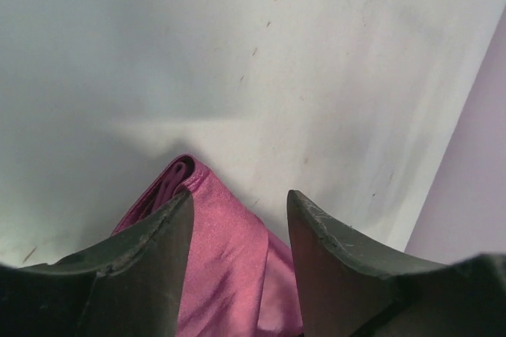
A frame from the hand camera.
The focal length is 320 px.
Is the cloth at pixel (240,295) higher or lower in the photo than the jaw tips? lower
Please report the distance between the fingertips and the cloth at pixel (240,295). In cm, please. 8.9
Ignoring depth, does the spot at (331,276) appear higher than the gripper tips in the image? no
